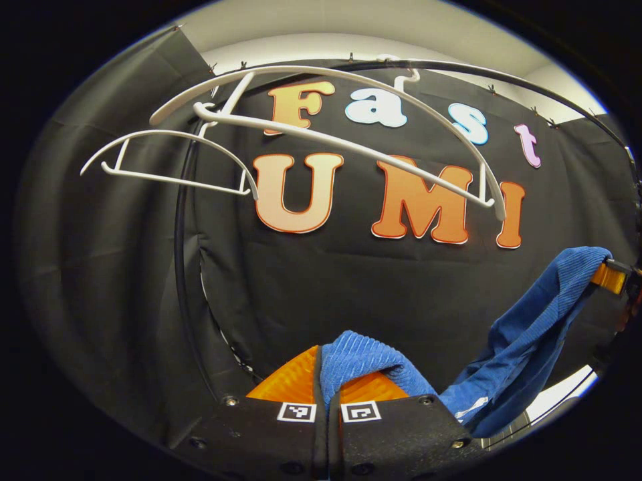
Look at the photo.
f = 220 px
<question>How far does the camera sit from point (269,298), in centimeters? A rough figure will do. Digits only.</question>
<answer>75</answer>
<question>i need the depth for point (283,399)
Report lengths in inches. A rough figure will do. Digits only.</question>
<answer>3</answer>
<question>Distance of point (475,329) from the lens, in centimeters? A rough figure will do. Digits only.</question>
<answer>63</answer>
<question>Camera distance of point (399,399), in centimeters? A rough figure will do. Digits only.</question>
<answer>7</answer>
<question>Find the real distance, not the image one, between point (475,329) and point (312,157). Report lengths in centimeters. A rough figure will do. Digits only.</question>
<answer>99</answer>
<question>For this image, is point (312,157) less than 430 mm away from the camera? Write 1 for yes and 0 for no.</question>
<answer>0</answer>
